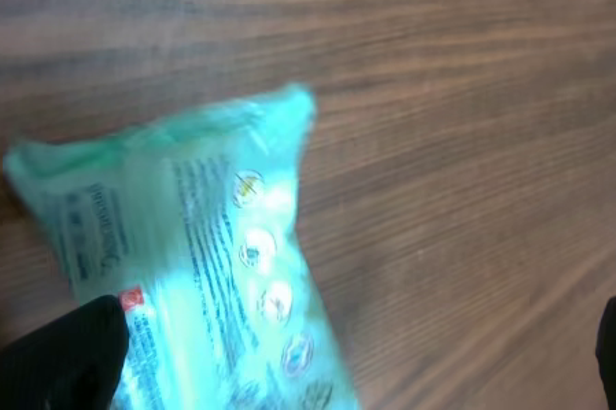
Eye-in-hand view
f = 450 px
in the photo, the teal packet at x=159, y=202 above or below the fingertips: Above
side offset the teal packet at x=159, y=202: Left by 5.0cm
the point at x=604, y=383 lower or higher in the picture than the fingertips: Lower
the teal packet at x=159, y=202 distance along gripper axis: 2.8cm
